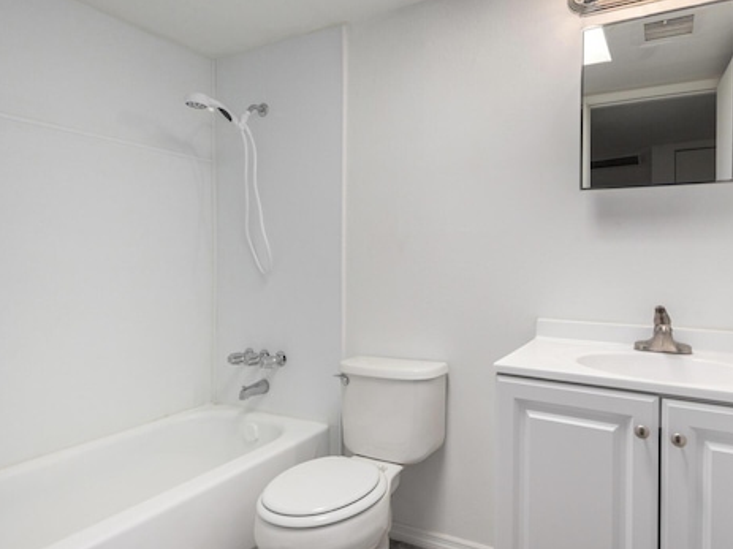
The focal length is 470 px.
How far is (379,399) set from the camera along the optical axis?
1.92 m

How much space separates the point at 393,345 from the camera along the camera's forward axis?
2.08m

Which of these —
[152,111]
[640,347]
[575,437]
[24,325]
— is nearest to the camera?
[575,437]

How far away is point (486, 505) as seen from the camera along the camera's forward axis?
187 centimetres

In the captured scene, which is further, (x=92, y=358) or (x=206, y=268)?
(x=206, y=268)

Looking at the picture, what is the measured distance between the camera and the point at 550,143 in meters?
1.68

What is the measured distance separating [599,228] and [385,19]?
130 cm

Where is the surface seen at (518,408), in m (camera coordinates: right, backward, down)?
(0.42, -1.28, 0.37)

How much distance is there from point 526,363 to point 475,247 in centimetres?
64

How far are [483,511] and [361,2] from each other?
216 cm

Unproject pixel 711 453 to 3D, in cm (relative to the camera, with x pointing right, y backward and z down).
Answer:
(78, -102, 41)

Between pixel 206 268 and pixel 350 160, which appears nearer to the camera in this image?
pixel 350 160

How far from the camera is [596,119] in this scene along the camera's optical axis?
5.11 ft

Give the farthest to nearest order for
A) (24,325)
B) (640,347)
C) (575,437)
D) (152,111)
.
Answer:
(152,111)
(24,325)
(640,347)
(575,437)

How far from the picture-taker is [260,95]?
2.46 metres

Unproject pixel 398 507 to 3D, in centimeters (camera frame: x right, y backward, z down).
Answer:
(15, -210, 101)

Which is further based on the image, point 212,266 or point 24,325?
point 212,266

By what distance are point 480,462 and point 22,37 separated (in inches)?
95.7

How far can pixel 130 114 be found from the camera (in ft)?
7.49

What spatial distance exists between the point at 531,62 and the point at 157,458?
2335 millimetres

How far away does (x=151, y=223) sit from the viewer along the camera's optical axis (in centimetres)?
239

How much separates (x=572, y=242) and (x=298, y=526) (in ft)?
4.18

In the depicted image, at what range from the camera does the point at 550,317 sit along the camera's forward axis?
1699 mm
